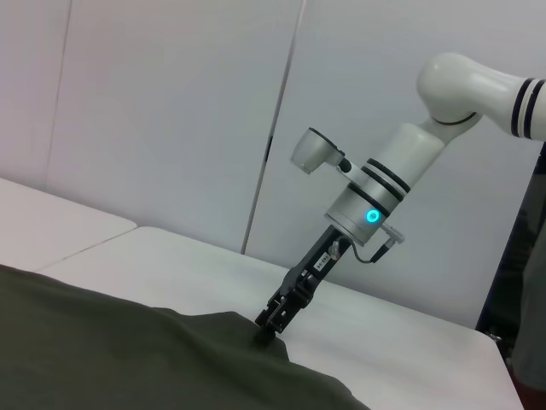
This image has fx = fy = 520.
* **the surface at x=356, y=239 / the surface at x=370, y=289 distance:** 0.326 metres.
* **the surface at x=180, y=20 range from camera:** 0.815 metres.
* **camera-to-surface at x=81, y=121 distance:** 0.889 metres.
